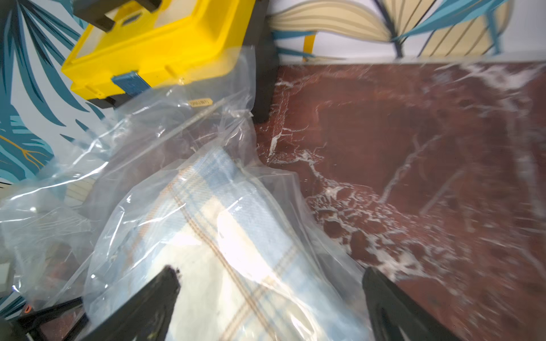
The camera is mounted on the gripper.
(1) The spot at (42, 158) is how far from the camera (inches)? Format: JSON
Solution: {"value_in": 18.3}
(2) Estimate the camera's range to the spot at (81, 16). Measure in inches. Format: JSON
Solution: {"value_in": 10.9}
(3) Tell me how far into the scene the spot at (347, 190) sits, measured from the camera. Measure in inches. Format: JSON
Solution: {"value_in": 10.1}
(4) From where the camera sits, does the spot at (479, 234) lie nearer than the spot at (70, 44)? Format: JSON
Solution: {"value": true}
(5) Compute the depth of the spot at (486, 260) in camera coordinates. Measure in inches. Format: JSON
Solution: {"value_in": 7.3}
(6) Has the spot at (186, 42) got more than 4 inches of space between it and the camera? Format: JSON
Solution: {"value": true}
